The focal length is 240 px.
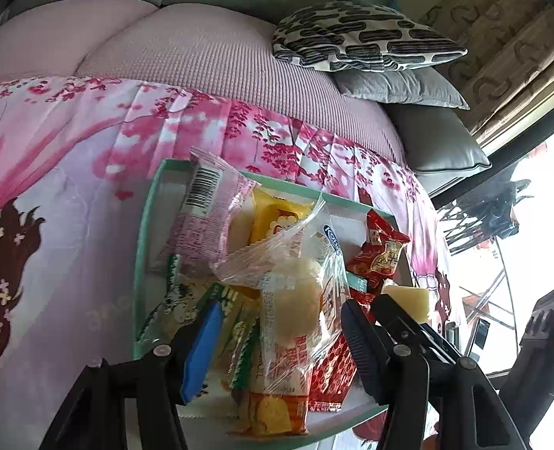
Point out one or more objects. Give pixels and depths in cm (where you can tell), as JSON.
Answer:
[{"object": "red snack bag", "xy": [380, 250], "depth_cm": 23.2}, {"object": "green tray", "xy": [141, 270], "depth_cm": 14.1}, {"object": "clear bread packet", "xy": [296, 286]}, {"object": "yellow packet", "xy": [276, 215], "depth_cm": 18.7}, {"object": "pink packet", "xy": [206, 215], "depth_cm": 16.0}]

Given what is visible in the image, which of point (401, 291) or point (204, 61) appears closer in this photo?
point (401, 291)

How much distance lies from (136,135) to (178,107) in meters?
0.070

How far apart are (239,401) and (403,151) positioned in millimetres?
617

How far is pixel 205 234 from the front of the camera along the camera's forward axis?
0.517ft

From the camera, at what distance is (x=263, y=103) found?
1.107 ft

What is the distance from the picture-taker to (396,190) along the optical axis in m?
0.399

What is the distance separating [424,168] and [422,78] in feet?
0.807

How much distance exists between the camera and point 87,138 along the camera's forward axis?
0.577 ft

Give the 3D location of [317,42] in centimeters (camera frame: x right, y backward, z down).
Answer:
(8.0, -38.5, -37.6)

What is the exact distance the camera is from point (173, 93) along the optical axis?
0.260 m

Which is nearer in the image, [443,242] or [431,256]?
[431,256]

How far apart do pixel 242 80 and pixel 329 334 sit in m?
0.372

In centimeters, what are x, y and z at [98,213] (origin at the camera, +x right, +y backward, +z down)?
(-14.7, -15.9, -1.2)

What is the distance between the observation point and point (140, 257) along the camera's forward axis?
14.0cm

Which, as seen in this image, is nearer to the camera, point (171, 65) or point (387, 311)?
point (387, 311)

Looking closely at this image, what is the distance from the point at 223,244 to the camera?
0.541 feet

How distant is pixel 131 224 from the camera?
17.1cm
